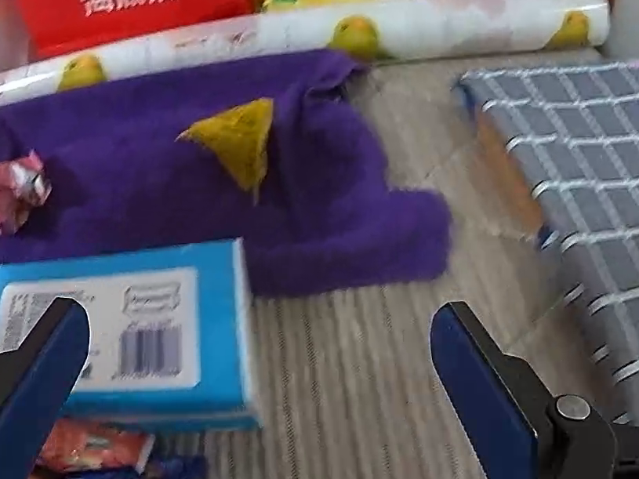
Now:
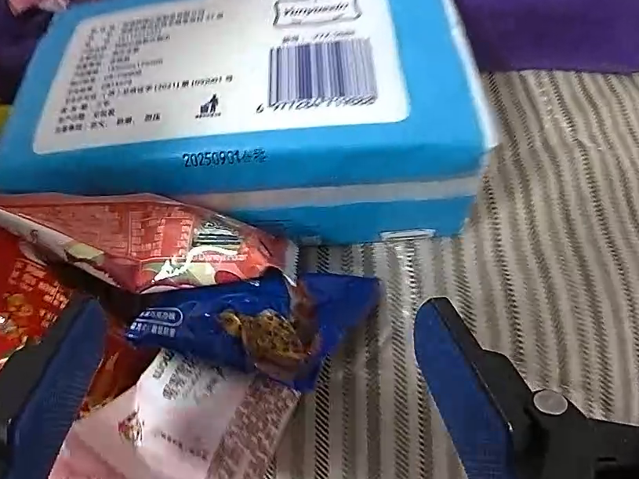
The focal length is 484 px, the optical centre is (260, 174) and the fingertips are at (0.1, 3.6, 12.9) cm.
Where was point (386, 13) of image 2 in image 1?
[194, 302]
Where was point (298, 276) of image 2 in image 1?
[152, 460]
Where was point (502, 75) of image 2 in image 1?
[313, 298]
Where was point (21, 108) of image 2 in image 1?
out of view
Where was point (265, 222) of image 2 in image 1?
[131, 426]
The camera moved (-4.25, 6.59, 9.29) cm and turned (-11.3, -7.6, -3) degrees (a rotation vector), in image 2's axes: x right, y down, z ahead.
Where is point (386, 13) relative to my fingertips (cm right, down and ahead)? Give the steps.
Same point in image 1: (194, 302)
Lens distortion: too large to triangulate
Depth ≈ 14.3 cm
Right of the camera ≈ 4.0 cm
Down from the camera ≈ -5.1 cm
From the fingertips = (right, down, depth) - fingertips = (4.0, -5.1, 14.3) - (0.1, 3.6, 12.9) = (3.9, -8.7, 1.4) cm
Would the fingertips close on that exact spot? no
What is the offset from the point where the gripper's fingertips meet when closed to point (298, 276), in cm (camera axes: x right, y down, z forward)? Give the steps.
Same point in image 1: (152, 460)
Lens distortion: too large to triangulate
Depth ≈ 14.3 cm
Right of the camera = (x - centre x) · depth / focal length = (298 - 260) · 14.3 / 484 = 1.1 cm
Down from the camera = (y - centre y) · depth / focal length = (276 - 174) · 14.3 / 484 = 3.0 cm
From the fingertips = (right, down, depth) - fingertips = (1.1, 3.0, 14.3) - (0.1, 3.6, 12.9) = (1.0, -0.6, 1.4) cm
Would the fingertips close on that exact spot? maybe
